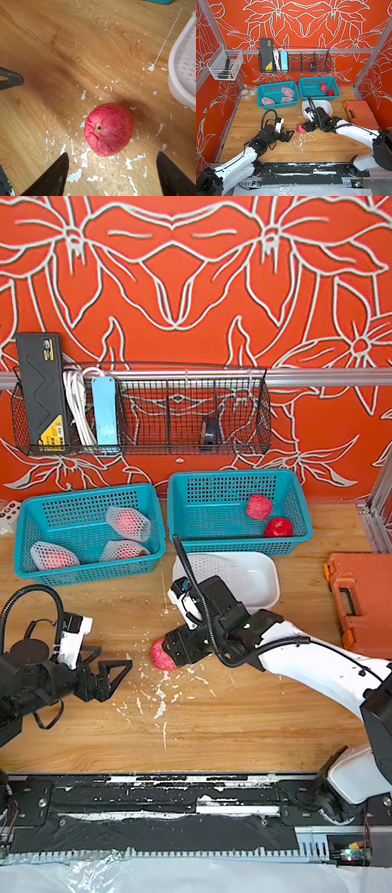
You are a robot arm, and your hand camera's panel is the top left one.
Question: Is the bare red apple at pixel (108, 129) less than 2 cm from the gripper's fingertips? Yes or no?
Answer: No

